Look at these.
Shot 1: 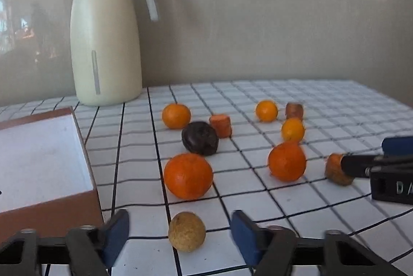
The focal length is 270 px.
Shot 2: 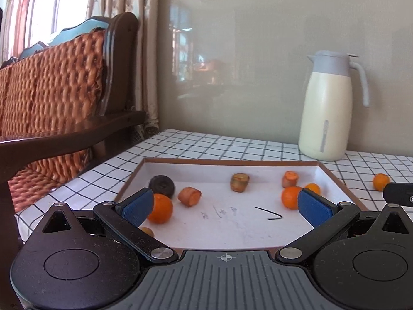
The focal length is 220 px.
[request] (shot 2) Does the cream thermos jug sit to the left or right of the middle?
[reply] Right.
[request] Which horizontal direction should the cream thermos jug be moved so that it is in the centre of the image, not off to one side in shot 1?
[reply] Right.
